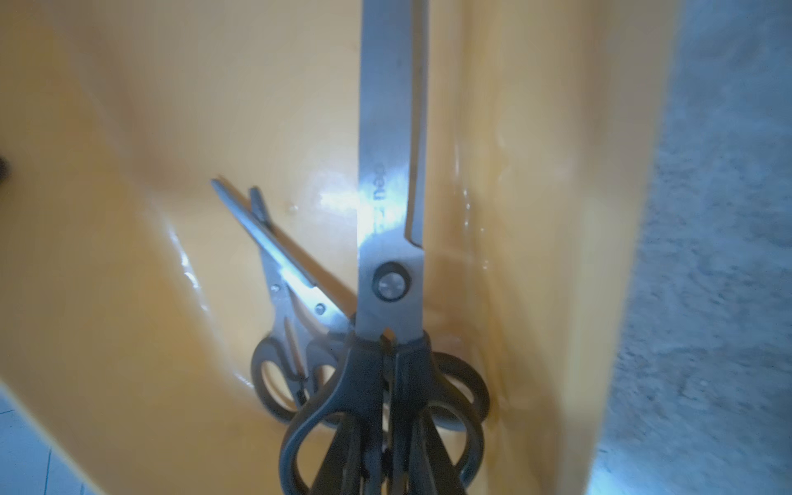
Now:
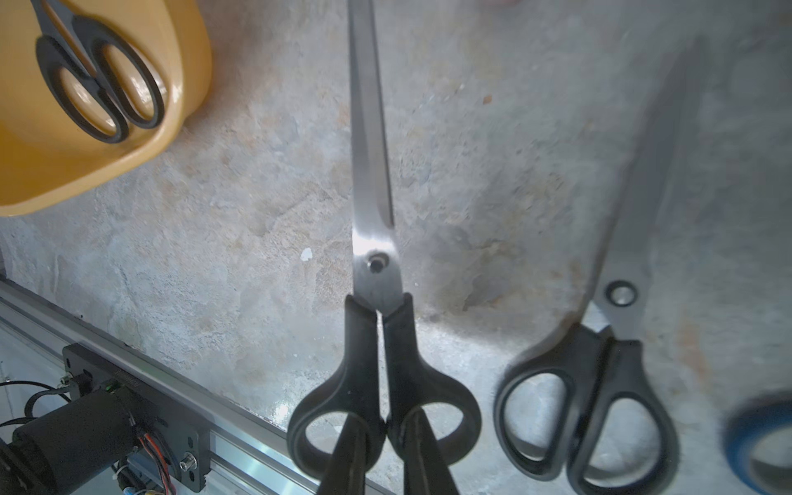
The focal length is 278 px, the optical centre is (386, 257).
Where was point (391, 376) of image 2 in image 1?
moved
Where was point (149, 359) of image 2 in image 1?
out of view
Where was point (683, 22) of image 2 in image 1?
out of view
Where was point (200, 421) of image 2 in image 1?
out of view
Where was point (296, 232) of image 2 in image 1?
out of view
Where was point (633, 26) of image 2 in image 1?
out of view
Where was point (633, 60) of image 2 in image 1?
out of view
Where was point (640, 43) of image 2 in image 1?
out of view
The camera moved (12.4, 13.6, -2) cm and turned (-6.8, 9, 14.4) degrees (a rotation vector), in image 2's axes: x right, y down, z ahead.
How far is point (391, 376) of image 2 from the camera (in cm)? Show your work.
In image 1: it moved, so can't triangulate
Depth ≈ 8.4 cm
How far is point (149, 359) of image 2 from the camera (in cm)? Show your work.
In image 1: out of view, so can't triangulate
Depth ≈ 25.5 cm
